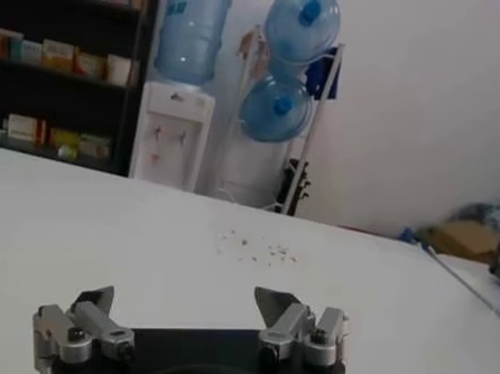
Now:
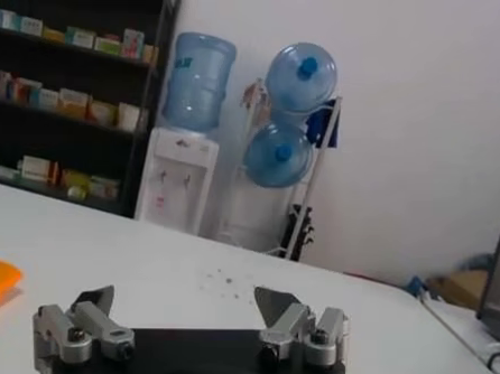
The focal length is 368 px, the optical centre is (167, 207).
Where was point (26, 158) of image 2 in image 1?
[12, 117]
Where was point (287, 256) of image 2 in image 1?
[284, 212]
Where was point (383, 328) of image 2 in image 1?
[402, 286]
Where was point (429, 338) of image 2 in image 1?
[447, 294]
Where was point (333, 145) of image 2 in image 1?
[333, 96]
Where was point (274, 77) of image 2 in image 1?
[273, 24]
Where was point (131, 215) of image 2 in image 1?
[126, 173]
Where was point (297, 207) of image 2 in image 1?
[294, 162]
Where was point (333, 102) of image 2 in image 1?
[335, 50]
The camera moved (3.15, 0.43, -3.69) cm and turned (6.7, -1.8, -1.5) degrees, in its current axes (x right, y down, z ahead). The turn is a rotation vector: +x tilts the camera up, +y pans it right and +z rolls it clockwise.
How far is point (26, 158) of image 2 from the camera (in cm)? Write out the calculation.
In image 1: (12, 117)
Lens distortion: small
With the camera's turn undone = (12, 117) rotated by (-6.7, 1.8, 1.5) degrees = (30, 159)
Shift in x = 30 - 26 = 4 px, too small to triangulate
Estimated depth ≈ 193.6 cm
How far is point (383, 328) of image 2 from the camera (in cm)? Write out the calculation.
In image 1: (402, 286)
Lens distortion: small
With the camera's turn undone = (402, 286) rotated by (-6.7, 1.8, 1.5) degrees = (424, 341)
Shift in x = 424 - 383 = 41 px
Pixels from centre = 424 - 167 = 257 px
Depth = (focal length × move right - pixels from centre × move ahead) / shift = (368 × 3.15 - 257 × (-3.69)) / 41 = (1159.2 - (-948.33)) / 41 = 2107.53 / 41 = 51.4 cm
